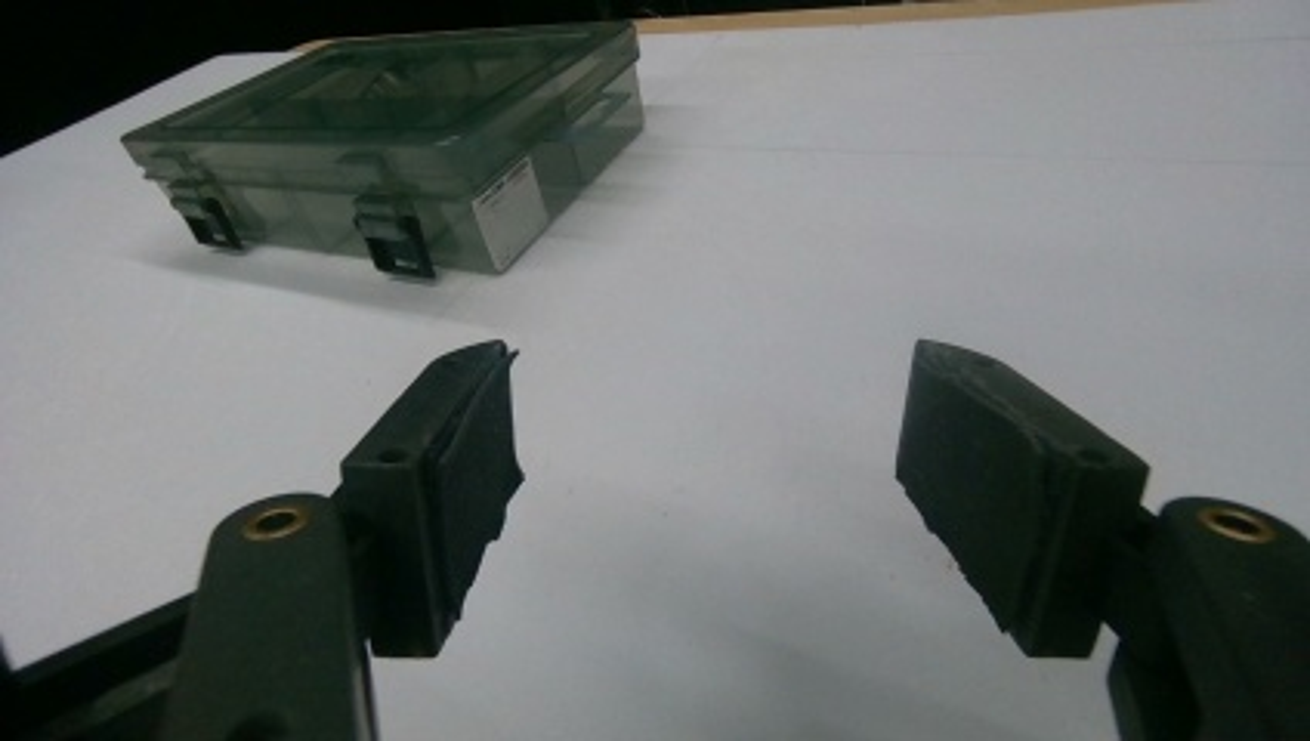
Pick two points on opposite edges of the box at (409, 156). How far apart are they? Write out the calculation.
Actual size ≈ 21.2 cm
Endpoints: (145, 174), (626, 142)
Size in pixels = sqrt((626 - 145)^2 + (174 - 142)^2) = 482 px
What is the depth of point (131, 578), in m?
0.171
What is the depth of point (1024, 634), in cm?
7.6
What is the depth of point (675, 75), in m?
0.366
